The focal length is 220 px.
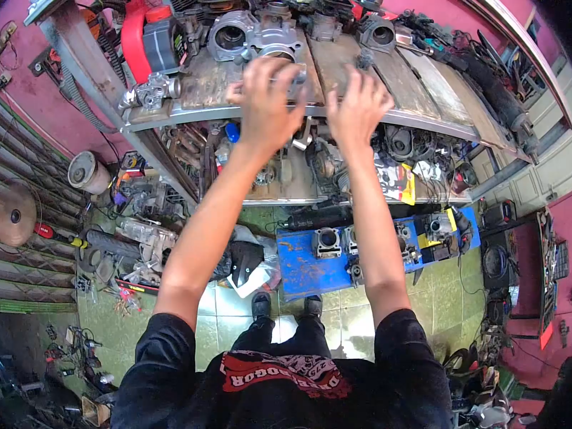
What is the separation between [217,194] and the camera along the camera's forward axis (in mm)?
310

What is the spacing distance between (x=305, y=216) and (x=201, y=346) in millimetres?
1096

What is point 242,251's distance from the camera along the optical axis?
3.960ft

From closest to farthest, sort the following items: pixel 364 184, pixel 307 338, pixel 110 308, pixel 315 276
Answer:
pixel 364 184 < pixel 307 338 < pixel 315 276 < pixel 110 308

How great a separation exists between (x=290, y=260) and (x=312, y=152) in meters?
0.485

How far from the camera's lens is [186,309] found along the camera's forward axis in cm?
26.8

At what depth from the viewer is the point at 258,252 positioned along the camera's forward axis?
1.206 m

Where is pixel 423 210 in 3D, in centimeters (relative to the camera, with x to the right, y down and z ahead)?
(99.2, -2.6, 136.3)

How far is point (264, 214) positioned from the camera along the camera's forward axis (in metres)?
1.445

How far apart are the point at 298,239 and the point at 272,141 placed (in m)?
0.662

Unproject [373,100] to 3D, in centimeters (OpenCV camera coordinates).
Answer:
(14.5, -18.3, 30.4)

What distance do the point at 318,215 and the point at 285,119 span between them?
42.22 inches

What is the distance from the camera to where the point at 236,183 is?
32.1 centimetres

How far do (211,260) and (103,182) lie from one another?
1649mm

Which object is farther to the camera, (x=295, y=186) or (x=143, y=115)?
(x=295, y=186)

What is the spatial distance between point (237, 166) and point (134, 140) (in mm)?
338

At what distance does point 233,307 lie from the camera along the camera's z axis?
1.303 m

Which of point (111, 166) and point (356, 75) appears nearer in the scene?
point (356, 75)

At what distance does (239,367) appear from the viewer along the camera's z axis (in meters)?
0.240

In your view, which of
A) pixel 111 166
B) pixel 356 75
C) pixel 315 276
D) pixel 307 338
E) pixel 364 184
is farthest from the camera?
pixel 111 166

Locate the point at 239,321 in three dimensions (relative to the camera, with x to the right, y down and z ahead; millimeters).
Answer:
(-278, 659, 1225)

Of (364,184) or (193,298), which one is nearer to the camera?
(193,298)

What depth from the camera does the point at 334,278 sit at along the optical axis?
89.9 centimetres
